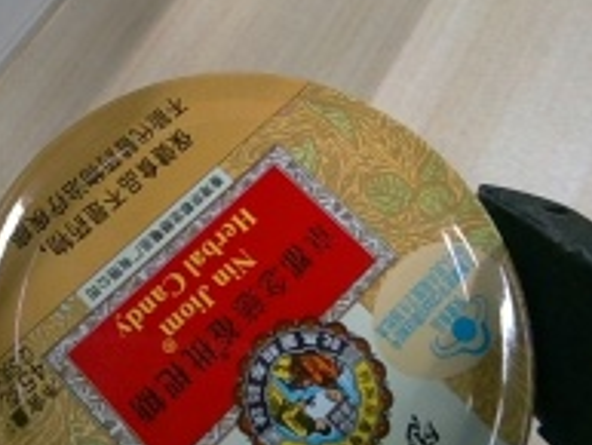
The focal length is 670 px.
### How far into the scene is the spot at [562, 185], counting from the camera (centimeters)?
13.5

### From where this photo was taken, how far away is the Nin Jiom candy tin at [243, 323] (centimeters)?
7.7

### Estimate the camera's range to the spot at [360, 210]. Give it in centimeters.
8.3

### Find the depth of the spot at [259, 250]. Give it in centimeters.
7.9

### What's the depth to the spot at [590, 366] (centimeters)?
8.3

